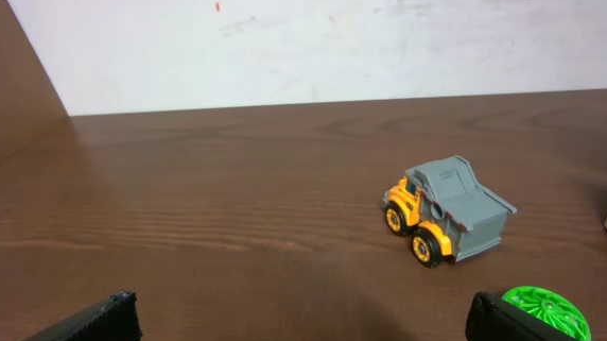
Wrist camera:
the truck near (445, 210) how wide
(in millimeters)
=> Roughly 89 millimeters.
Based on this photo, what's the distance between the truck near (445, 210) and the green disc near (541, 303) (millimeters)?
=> The distance is about 87 millimeters.
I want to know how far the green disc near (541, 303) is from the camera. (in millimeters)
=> Looks like 233 millimeters.
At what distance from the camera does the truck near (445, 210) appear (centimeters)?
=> Looks like 26.6 centimeters.
